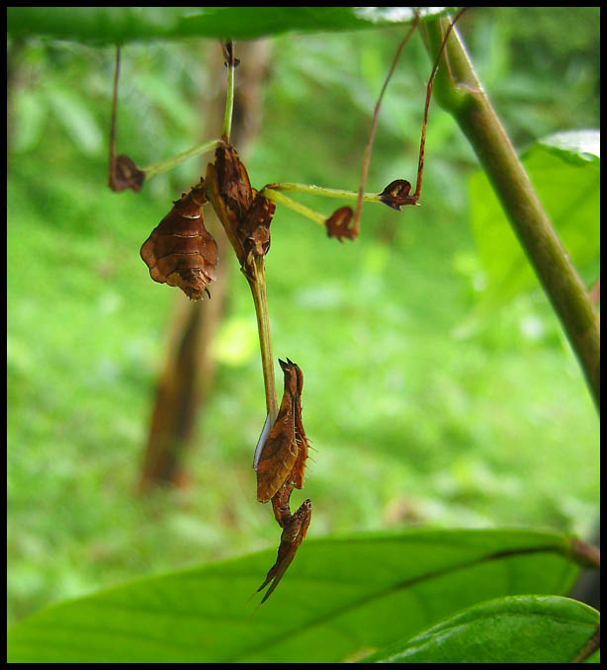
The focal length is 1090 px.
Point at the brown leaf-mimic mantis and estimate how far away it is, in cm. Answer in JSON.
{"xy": [252, 242], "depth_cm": 16.4}
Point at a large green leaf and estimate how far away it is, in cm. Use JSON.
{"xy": [197, 22], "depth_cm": 12.3}
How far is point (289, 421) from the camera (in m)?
0.17
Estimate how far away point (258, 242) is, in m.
0.16
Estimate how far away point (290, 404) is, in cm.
17.0
